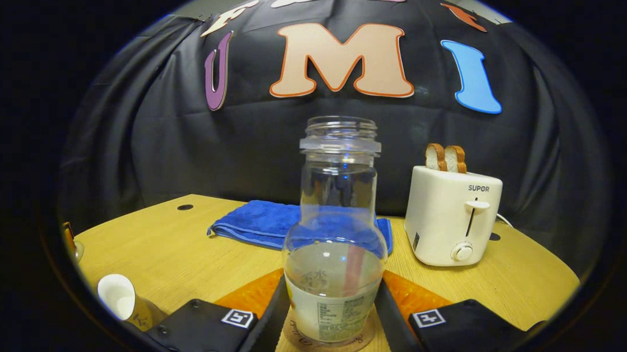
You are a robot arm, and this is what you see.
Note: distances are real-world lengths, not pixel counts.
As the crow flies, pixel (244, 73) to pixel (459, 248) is 70.2 centimeters.
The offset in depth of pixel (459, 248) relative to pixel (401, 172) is -23.1 centimeters.
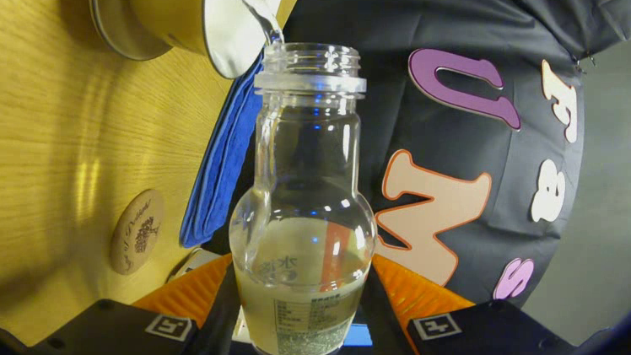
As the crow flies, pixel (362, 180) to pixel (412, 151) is 14.3 centimeters.
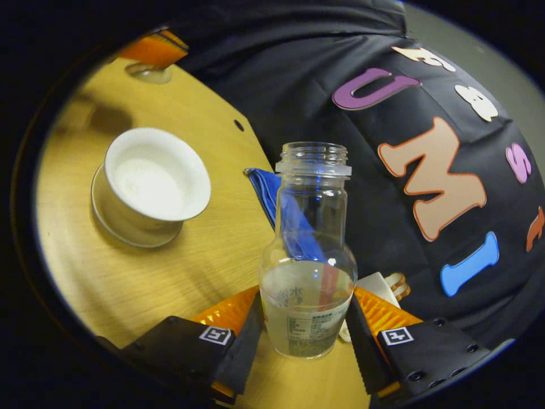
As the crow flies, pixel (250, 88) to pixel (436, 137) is 85.0 centimeters.
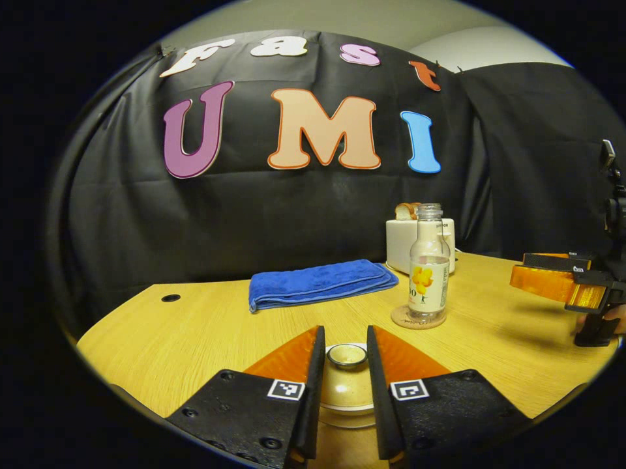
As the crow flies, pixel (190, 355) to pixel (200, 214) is 44.7 centimeters.
